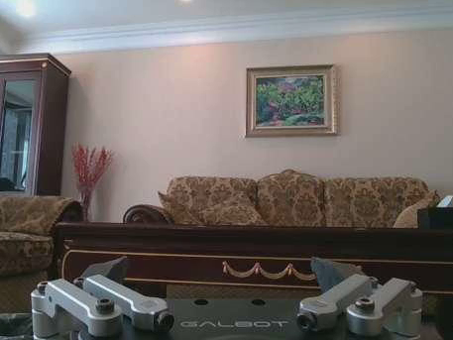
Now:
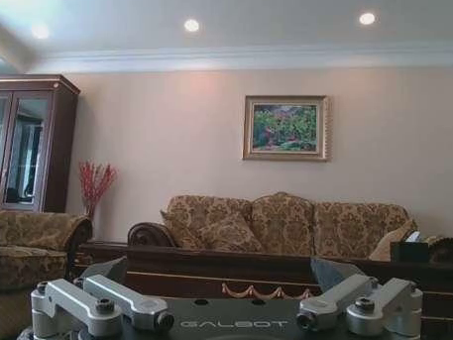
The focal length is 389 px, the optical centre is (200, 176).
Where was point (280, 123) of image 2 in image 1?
[284, 96]
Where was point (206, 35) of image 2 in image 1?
[202, 3]
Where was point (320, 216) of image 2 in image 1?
[332, 193]
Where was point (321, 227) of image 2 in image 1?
[333, 205]
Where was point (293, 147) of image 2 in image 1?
[300, 121]
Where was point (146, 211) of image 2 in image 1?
[145, 196]
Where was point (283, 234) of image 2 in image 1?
[291, 213]
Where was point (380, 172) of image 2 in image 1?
[394, 145]
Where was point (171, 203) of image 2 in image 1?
[171, 185]
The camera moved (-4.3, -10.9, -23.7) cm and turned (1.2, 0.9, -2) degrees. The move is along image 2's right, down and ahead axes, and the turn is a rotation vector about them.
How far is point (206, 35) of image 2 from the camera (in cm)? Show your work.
Same point in image 1: (202, 3)
Lens distortion: small
With the camera's turn undone = (202, 3) rotated by (-1.2, -0.9, 2) degrees = (202, 13)
Disparity in y = 13 − 35 = -22 px
Pixels from centre = 13 − 176 = -163 px
Depth = (focal length × move down − pixels from centre × move ahead) / disparity = (389 × (-10.9) − (-163) × (-23.7)) / (-22) = (-4240.1 − 3863.1) / (-22) = -8103.2 / (-22) = 368.3 cm
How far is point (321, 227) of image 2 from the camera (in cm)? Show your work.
Same point in image 1: (333, 205)
Lens distortion: small
With the camera's turn undone = (333, 205) rotated by (-1.2, -0.9, 2) degrees = (325, 218)
Disparity in y = 218 − 227 = -9 px, too small to triangulate
Depth by eye ≈ 320.5 cm
